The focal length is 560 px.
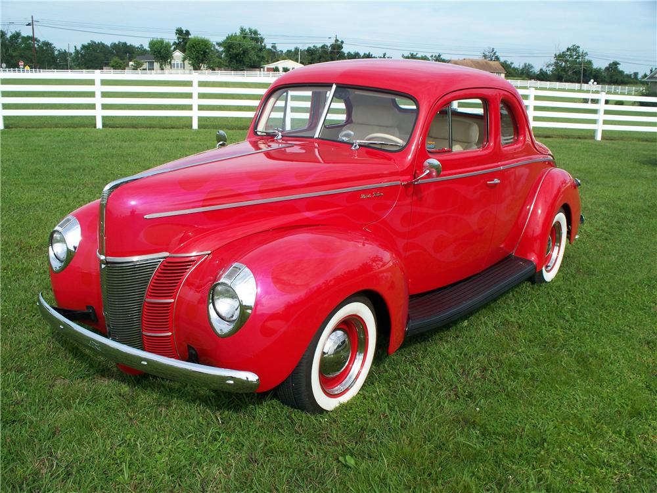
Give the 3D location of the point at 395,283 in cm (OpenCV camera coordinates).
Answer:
(39, 22, 331)

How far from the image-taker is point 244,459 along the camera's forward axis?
2807 millimetres

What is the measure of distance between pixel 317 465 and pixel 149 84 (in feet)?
123

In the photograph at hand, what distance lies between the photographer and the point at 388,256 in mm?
3344

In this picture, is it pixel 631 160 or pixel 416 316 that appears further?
pixel 631 160

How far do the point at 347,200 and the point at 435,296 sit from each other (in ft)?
3.70

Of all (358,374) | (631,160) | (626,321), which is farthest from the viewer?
(631,160)

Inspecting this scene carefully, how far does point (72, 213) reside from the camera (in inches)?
147

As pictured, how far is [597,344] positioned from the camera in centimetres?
409

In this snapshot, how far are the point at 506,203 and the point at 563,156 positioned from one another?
9.41m

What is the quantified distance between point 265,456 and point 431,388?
1.16 m

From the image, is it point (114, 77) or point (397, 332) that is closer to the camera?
point (397, 332)

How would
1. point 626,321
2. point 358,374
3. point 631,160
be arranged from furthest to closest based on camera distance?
point 631,160 > point 626,321 > point 358,374

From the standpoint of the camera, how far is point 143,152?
11.2 meters

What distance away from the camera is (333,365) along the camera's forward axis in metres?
3.19

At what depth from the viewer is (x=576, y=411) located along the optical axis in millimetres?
3262

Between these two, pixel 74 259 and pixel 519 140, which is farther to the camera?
pixel 519 140

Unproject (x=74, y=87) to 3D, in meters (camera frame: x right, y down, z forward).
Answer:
(-6.74, -4.23, 14.95)

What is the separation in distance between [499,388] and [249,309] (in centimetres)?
176

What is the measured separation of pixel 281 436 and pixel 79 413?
3.72 ft

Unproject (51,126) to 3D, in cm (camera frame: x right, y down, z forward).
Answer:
(-740, -320, 1505)

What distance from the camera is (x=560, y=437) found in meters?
3.03

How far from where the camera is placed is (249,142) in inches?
167
